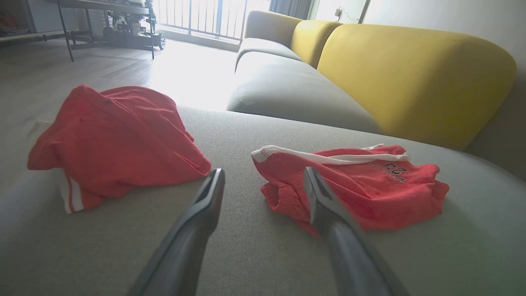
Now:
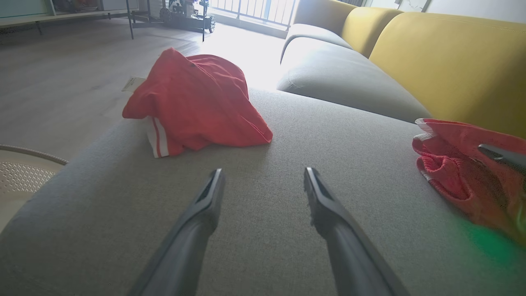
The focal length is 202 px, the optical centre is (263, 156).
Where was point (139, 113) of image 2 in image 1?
[44, 165]
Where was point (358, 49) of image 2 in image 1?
[307, 60]
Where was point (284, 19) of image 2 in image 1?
[236, 33]
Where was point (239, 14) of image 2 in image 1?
[190, 30]
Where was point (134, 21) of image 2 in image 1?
[75, 42]
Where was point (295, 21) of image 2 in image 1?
[246, 35]
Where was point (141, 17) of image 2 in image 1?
[82, 37]
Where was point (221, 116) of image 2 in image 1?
[147, 155]
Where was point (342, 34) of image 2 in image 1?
[291, 46]
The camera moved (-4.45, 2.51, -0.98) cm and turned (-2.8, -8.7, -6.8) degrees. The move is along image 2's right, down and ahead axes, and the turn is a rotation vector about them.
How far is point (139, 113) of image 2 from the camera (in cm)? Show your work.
In image 1: (44, 165)
Lens distortion: too large to triangulate
Depth ≈ 22.7 cm
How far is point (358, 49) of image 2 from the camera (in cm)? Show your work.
In image 1: (307, 60)
Lens distortion: small
Corrected for the turn = (307, 60) rotated by (2.8, 8.7, 6.8) degrees = (355, 51)
Shift in x = 355 − 358 = -3 px, too small to triangulate
Depth ≈ 164.5 cm
